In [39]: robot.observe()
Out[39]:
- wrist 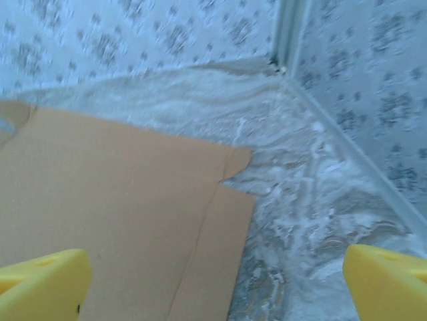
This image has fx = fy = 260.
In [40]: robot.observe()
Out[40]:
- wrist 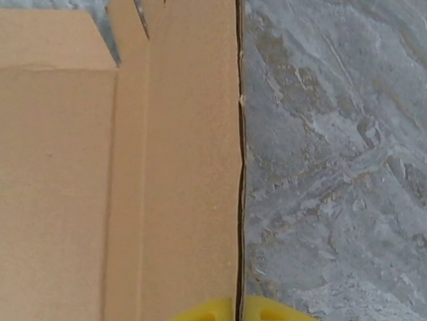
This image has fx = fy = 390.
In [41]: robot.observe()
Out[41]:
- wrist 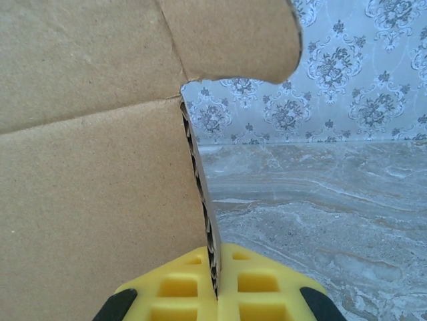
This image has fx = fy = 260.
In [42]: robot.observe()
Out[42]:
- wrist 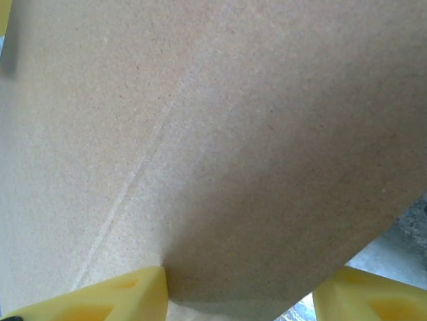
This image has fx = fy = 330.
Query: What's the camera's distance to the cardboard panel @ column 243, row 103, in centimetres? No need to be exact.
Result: 7 cm.
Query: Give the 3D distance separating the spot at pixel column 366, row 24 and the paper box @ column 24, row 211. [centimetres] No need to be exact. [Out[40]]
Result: 35 cm.
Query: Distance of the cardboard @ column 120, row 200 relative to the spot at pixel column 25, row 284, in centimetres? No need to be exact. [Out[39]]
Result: 20 cm.
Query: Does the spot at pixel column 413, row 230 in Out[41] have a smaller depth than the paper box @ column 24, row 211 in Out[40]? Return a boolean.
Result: True
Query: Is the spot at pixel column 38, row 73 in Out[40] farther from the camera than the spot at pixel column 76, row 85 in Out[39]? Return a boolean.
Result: False
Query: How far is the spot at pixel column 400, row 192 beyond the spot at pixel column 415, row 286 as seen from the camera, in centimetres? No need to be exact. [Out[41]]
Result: 7 cm.
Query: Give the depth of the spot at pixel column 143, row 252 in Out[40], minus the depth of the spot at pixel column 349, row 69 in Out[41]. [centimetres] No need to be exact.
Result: -5 cm.
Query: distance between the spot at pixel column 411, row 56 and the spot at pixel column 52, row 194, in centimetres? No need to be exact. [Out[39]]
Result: 40 cm.
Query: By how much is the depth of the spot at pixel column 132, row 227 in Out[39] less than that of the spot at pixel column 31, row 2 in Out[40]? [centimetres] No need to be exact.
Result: 11 cm.
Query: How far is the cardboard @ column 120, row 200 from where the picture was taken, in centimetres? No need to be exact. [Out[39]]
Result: 26 cm.
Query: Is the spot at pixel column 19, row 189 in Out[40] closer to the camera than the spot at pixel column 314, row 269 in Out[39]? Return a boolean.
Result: False
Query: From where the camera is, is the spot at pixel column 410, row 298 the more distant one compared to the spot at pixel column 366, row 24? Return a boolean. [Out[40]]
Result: False
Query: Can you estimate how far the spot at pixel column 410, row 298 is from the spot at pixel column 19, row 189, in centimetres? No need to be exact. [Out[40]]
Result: 33 cm.
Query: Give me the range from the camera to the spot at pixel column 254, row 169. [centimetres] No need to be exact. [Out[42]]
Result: 7 cm.
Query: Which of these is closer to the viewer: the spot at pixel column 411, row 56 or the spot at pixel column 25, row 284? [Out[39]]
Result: The spot at pixel column 25, row 284.
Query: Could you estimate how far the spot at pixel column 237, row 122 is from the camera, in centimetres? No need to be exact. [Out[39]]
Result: 34 cm.
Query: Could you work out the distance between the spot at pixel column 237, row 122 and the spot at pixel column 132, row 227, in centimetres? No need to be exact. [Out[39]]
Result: 19 cm.
